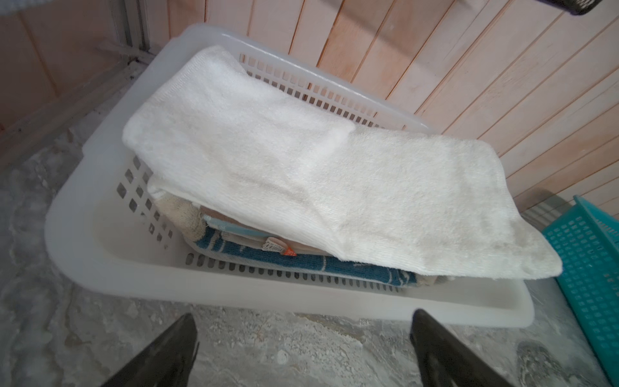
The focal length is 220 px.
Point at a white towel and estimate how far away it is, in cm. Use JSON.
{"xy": [403, 200], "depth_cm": 22.3}
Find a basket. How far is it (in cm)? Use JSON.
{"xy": [108, 218], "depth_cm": 11.4}
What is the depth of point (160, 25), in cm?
34.9
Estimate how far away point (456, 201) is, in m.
0.232
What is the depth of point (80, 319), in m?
0.155
